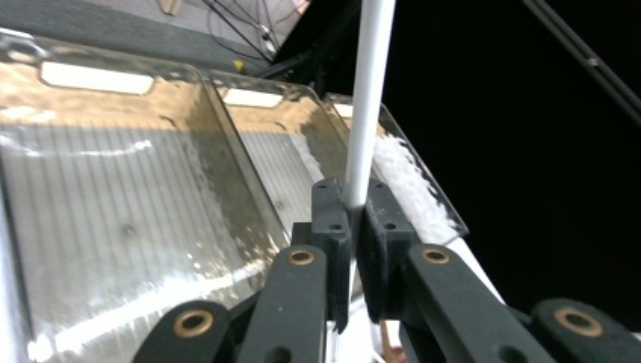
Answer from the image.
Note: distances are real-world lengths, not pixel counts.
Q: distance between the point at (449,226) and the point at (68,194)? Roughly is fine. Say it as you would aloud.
Forty-nine centimetres.
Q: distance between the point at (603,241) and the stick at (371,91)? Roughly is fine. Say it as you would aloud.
One hundred twenty-six centimetres.
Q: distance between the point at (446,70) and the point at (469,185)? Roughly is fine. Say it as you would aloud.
Forty-three centimetres.
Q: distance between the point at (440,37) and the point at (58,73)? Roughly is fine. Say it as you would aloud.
One hundred twenty-four centimetres.
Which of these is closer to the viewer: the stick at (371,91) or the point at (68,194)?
The stick at (371,91).
